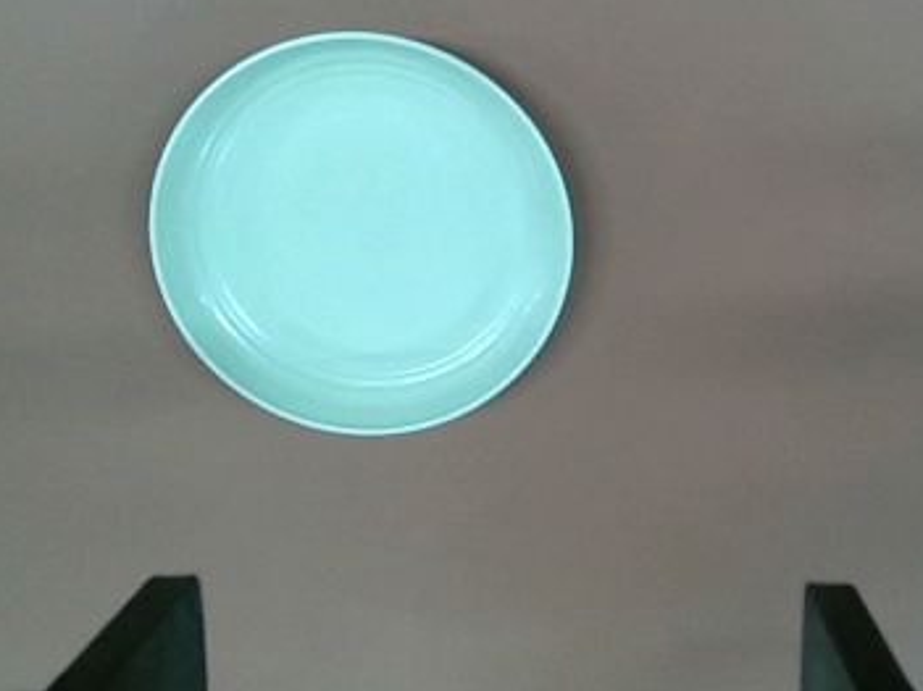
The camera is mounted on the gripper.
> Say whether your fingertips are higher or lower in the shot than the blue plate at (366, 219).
The fingertips are lower in the shot.
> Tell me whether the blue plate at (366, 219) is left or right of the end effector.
Left, that's it.
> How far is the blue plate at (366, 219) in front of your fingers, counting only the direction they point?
Still 34.2 centimetres.
